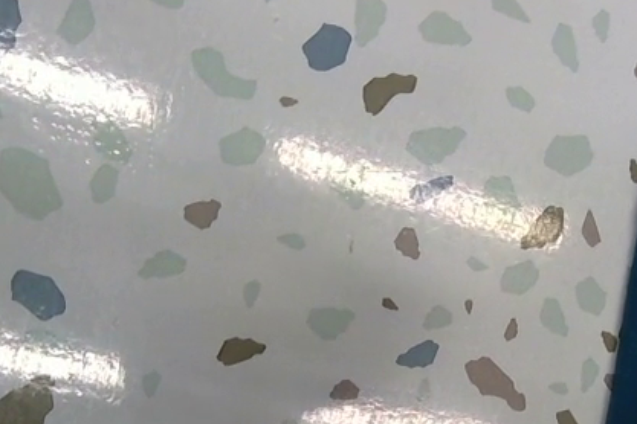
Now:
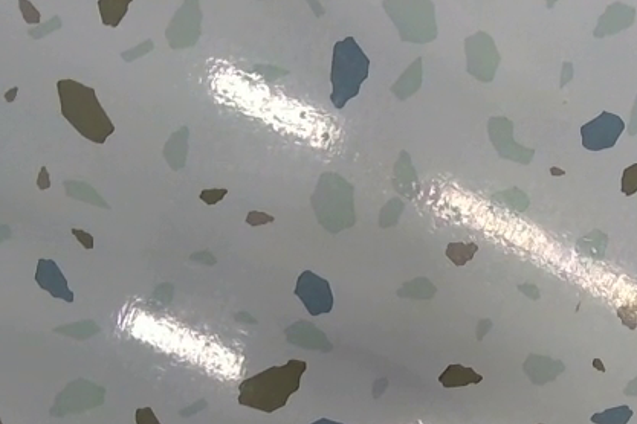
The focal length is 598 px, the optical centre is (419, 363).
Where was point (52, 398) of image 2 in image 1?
out of view
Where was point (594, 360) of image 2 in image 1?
[384, 300]
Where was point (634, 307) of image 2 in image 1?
[412, 235]
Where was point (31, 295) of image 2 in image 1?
out of view
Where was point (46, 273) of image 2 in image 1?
out of view
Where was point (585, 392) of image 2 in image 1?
[383, 336]
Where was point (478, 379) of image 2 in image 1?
[262, 348]
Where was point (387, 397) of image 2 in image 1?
[163, 392]
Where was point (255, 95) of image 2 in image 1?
out of view
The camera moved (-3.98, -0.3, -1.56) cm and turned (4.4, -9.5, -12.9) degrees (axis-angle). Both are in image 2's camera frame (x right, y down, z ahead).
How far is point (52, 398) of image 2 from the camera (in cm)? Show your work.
In image 1: out of view, so can't triangulate
Estimated depth ≈ 20.4 cm
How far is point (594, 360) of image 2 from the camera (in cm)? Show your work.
In image 1: (384, 300)
Lens distortion: small
With the camera's turn undone = (384, 300) rotated by (-4.4, 9.5, 12.9) degrees = (492, 351)
Parallax in x = 492 − 594 = -102 px
Pixels from centre = 492 − 419 = 73 px
Depth = (focal length × move right − pixels from centre × move ahead) ÷ parallax = (598 × (-3.98) − 73 × (-1.56)) ÷ (-102) = (-2380.04 − (-113.88)) ÷ (-102) = -2266.16 ÷ (-102) = 22.2 cm
